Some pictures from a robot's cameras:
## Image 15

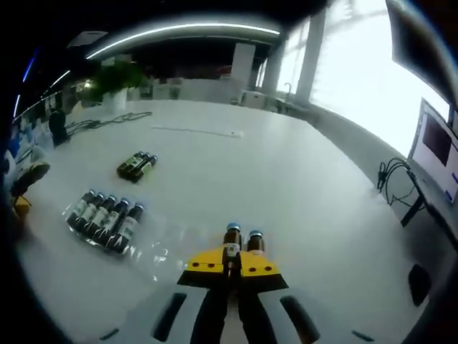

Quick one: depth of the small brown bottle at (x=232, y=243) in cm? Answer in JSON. {"answer_cm": 11.5}
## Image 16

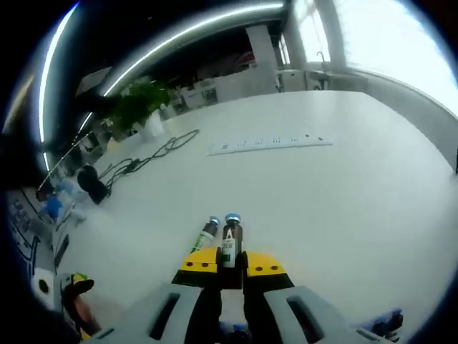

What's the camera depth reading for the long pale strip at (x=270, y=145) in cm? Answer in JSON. {"answer_cm": 33.0}
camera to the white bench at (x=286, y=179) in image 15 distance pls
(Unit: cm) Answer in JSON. {"answer_cm": 28.5}
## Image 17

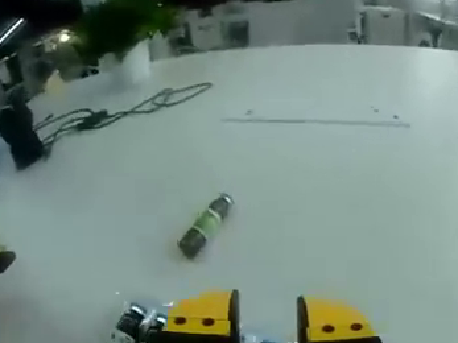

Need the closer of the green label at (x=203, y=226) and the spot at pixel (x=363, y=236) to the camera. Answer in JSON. {"answer": "spot at pixel (x=363, y=236)"}
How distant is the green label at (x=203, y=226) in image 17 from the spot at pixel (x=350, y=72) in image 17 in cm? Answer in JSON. {"answer_cm": 50.0}
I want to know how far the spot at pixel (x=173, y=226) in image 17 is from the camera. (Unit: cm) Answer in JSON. {"answer_cm": 26.9}
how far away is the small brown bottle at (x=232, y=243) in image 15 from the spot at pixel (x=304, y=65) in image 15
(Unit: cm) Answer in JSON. {"answer_cm": 262.1}
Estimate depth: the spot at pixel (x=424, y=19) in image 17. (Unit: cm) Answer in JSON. {"answer_cm": 154.2}
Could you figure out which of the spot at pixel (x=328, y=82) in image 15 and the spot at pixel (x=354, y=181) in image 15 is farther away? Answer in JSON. {"answer": "spot at pixel (x=328, y=82) in image 15"}
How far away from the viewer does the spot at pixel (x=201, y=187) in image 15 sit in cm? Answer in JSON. {"answer_cm": 22.6}
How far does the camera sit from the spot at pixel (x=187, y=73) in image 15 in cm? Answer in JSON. {"answer_cm": 340.0}
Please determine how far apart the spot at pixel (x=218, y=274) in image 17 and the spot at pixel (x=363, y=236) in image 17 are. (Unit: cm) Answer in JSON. {"answer_cm": 12.1}
